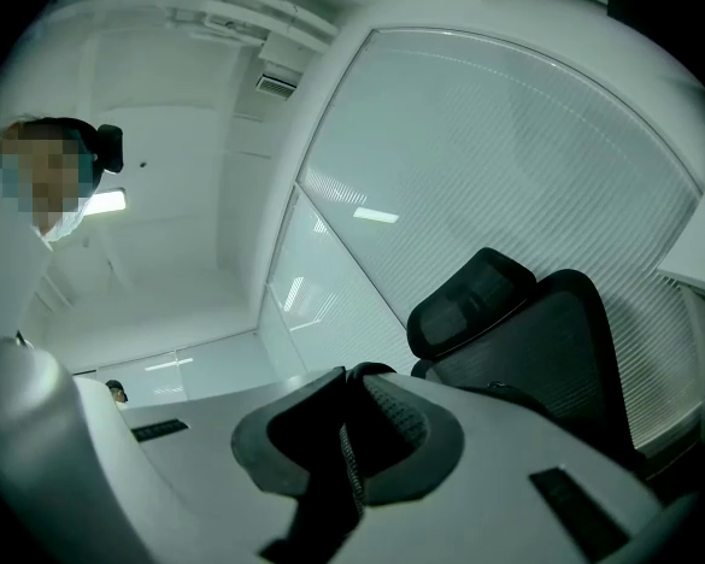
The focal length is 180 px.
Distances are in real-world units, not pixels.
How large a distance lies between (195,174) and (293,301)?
2027 millimetres

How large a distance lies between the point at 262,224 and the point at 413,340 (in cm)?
192.7

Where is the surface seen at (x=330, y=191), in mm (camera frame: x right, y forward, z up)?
(-125, 981, 528)

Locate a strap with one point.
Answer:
[351,474]

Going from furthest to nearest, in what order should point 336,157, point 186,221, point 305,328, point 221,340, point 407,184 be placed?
1. point 221,340
2. point 186,221
3. point 305,328
4. point 336,157
5. point 407,184

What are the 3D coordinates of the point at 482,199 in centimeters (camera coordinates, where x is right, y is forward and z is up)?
(41.6, 47.8, 26.2)

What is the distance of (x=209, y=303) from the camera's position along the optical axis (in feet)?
8.515

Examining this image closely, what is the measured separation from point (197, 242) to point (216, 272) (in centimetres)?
76.8

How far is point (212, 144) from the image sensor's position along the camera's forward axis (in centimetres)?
144.2

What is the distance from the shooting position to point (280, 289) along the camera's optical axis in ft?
5.636

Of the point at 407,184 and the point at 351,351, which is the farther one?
the point at 351,351

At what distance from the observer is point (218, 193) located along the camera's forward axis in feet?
6.367

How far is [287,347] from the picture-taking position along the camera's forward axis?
1815 mm

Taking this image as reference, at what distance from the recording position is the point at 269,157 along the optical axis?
1.523 metres

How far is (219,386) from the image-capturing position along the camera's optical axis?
207.6cm

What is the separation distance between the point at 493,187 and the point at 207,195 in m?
2.880

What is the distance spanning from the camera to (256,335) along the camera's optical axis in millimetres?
2691

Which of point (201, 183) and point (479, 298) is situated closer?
point (479, 298)
